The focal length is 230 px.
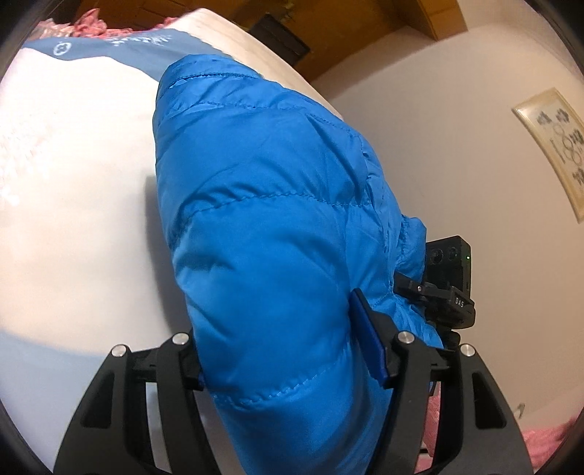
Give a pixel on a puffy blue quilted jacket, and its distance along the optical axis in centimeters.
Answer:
[263, 219], 8.1 centimeters

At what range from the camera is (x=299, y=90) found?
2.196ft

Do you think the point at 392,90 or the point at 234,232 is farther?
the point at 392,90

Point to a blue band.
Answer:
[127,48]

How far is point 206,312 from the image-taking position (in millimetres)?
75

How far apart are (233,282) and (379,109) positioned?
6.608 feet

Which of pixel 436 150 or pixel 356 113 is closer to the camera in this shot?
pixel 436 150

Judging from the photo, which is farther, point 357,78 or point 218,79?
point 357,78

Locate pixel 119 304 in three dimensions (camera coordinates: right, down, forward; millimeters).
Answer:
(-125, 46, 121)

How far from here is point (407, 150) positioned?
1.332 metres

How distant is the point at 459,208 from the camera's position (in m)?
1.022

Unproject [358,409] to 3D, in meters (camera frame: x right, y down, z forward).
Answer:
(0.034, 0.088, 0.088)

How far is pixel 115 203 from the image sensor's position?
0.462 feet

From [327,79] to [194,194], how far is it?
280.0 cm

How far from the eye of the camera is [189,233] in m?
0.081

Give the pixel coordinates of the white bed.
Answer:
(73, 182)

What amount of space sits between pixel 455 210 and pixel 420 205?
0.235 m

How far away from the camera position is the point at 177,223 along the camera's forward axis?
0.085m

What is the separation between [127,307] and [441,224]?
138.3 centimetres

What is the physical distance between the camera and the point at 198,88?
98mm
